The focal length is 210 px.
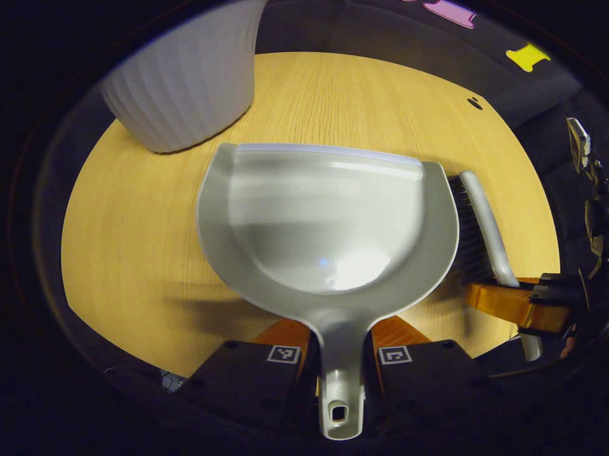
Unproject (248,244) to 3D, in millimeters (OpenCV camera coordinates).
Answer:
(-41, 13, 145)

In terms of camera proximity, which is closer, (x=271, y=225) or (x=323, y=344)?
(x=323, y=344)

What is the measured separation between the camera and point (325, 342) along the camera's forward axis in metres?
0.10

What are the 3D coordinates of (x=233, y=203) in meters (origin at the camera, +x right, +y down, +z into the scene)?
(-0.055, -0.021, 0.150)

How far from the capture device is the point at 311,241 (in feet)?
0.48

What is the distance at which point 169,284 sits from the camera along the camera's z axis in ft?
0.48

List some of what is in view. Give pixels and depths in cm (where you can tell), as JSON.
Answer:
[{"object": "dustpan", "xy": [327, 221], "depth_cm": 14.7}, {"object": "bin", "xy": [188, 76]}, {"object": "table", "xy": [124, 253]}]

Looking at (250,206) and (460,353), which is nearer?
(460,353)

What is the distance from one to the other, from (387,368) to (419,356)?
0.62 inches

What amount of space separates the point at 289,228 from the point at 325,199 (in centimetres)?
3.6

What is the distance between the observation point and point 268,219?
0.15 m

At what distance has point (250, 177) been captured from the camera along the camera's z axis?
0.15 m

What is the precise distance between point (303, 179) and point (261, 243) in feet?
0.21

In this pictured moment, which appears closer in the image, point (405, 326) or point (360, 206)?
point (405, 326)

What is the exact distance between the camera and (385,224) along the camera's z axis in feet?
0.48

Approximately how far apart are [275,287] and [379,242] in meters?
0.08

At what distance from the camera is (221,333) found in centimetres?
13.8

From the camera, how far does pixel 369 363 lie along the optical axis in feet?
0.23
